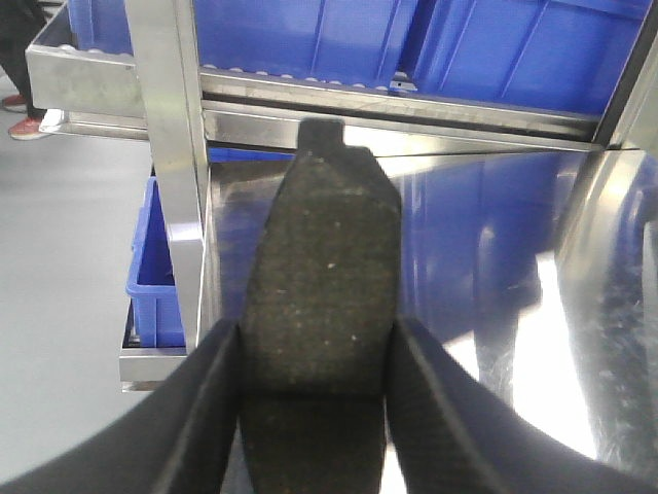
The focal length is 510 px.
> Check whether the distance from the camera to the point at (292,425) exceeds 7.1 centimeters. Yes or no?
yes
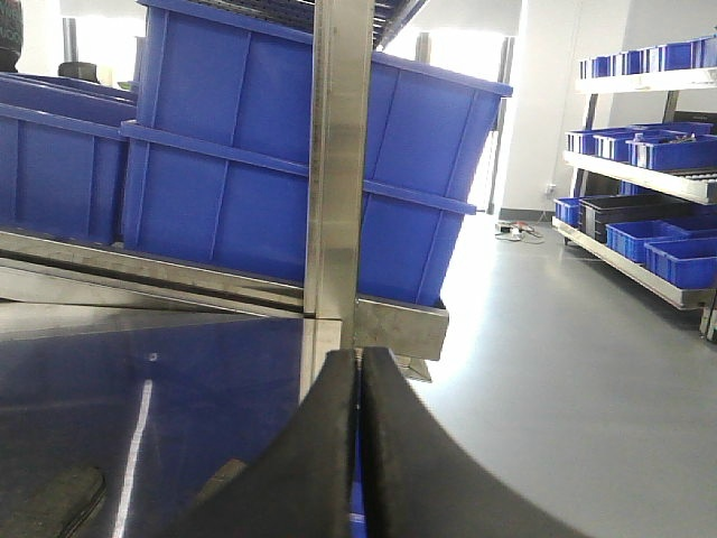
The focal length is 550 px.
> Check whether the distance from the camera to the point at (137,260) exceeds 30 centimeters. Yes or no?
yes
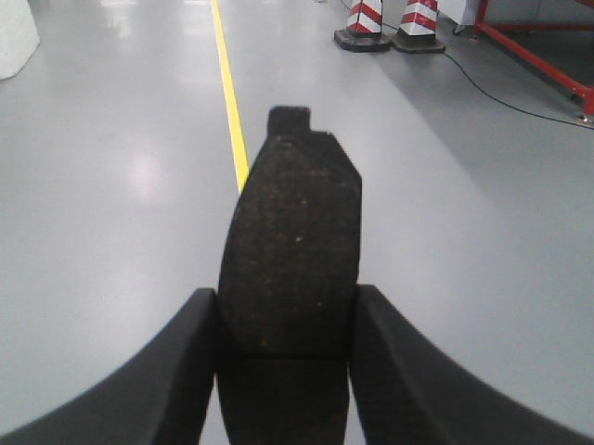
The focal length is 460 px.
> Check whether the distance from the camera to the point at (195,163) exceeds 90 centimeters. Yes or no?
yes
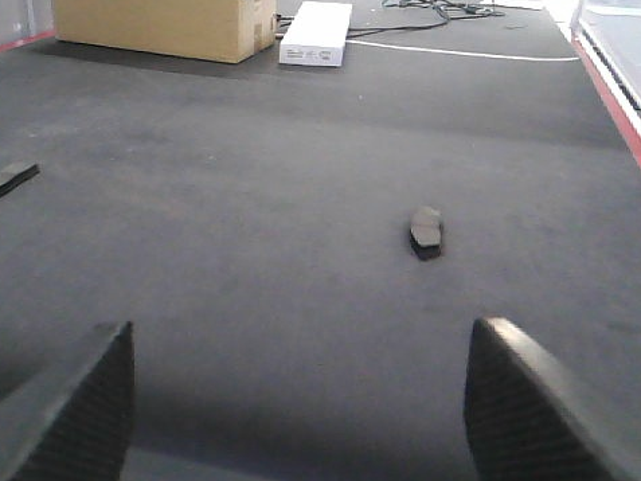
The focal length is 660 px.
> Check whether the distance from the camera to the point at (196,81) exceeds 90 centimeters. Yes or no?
yes
